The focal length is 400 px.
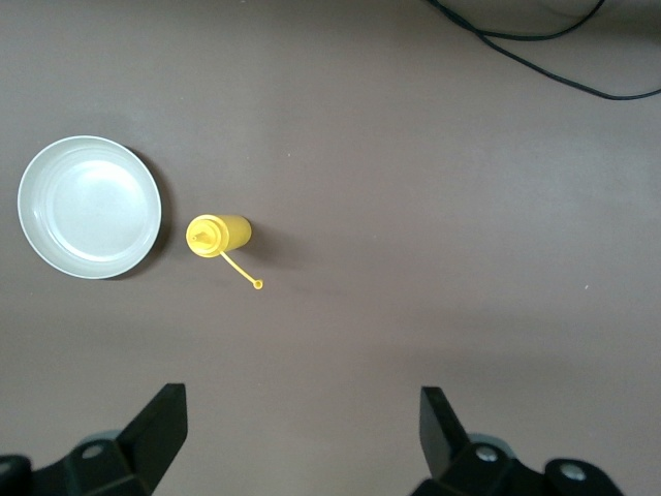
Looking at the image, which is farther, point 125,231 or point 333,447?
point 333,447

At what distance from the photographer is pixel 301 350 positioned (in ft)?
1.965

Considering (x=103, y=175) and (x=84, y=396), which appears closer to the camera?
(x=103, y=175)

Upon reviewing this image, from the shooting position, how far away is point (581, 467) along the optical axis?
95mm

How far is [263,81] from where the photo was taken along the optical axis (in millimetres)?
557

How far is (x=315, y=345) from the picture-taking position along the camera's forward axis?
1.962 ft

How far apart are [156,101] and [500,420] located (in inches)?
27.34

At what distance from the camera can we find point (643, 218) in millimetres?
582

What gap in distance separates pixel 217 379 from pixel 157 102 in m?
0.413

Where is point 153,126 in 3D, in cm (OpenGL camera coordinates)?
(-25.5, 17.5, -56.4)

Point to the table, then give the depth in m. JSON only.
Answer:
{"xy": [302, 424], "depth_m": 0.612}

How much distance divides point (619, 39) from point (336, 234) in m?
0.481

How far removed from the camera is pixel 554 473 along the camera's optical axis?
96mm

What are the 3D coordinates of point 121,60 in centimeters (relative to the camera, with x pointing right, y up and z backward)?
(-29.7, 26.5, -55.5)

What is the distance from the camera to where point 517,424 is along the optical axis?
612 millimetres

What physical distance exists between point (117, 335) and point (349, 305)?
35.2 centimetres

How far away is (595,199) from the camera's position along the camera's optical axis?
0.579 m
